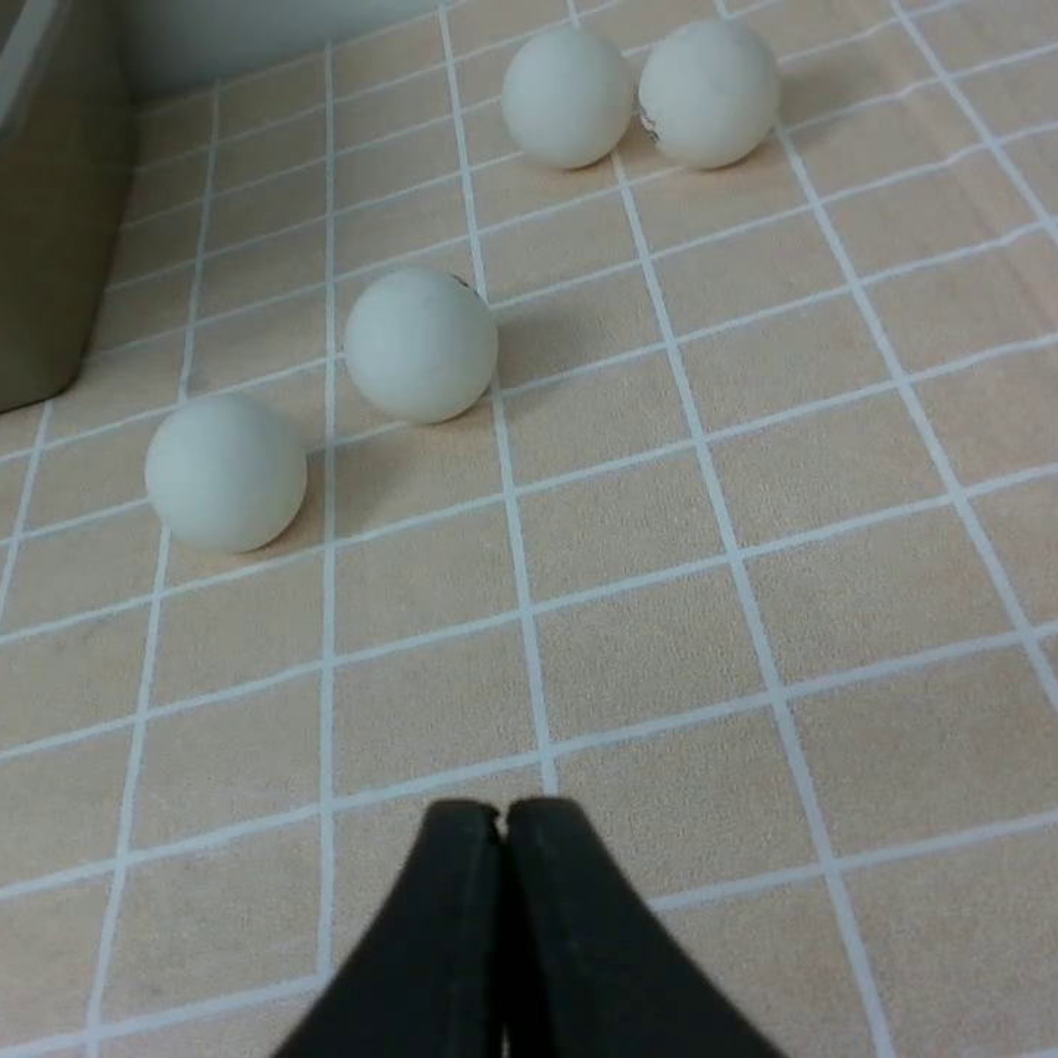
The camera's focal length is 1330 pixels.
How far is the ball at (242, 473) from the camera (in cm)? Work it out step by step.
Actual span: about 3.9 cm
Edge pixels: (144, 473), (306, 473)
Span in the image = 306 - 144 = 162 px
Depth = focal length * actual span / span in the image = 1330 * 3.9 / 162 = 32.0 cm
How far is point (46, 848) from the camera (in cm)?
29.9
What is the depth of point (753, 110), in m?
0.370
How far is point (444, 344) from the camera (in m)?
0.329
